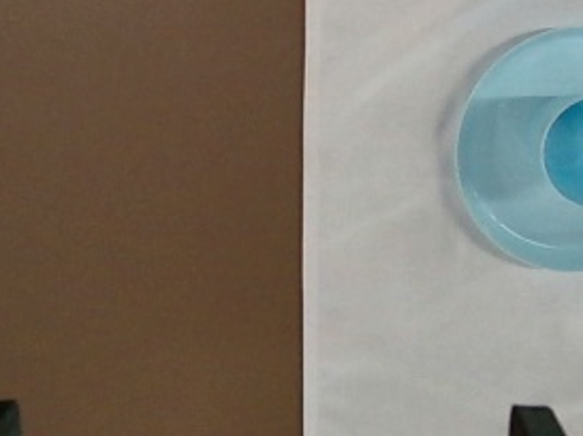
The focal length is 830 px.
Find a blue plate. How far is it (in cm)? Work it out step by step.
Location: (581, 125)
Endpoints: (579, 28), (579, 270)
Size in pixels = 270 - 28 = 242 px
Real size ≈ 18.4 cm
Distance = focal length * real size / size in pixels = 830 * 18.4 / 242 = 63.1 cm
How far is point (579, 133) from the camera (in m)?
0.619
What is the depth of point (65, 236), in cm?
63.9
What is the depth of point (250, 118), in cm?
62.4
